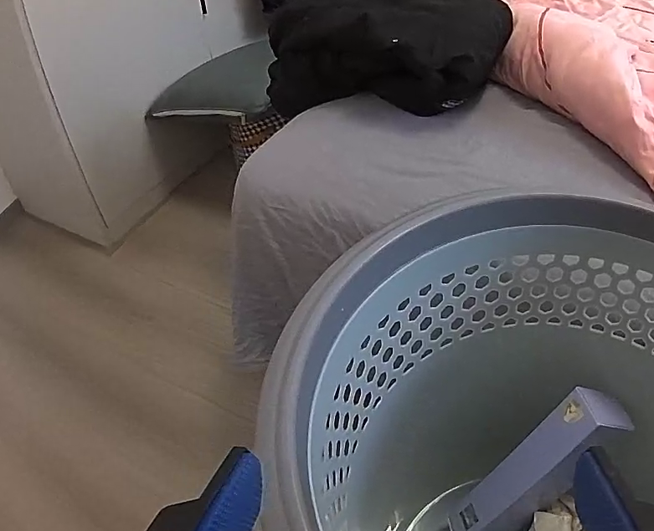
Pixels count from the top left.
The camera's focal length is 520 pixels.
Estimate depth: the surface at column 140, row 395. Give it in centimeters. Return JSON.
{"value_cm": 98.0}
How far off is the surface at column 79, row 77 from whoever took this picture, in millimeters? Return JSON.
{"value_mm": 1067}
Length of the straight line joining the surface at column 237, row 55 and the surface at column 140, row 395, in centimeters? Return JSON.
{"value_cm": 88.7}
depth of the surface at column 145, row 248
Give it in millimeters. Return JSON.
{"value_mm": 1305}
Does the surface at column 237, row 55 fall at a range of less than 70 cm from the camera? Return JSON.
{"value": false}
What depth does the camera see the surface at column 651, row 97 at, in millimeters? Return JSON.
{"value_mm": 569}
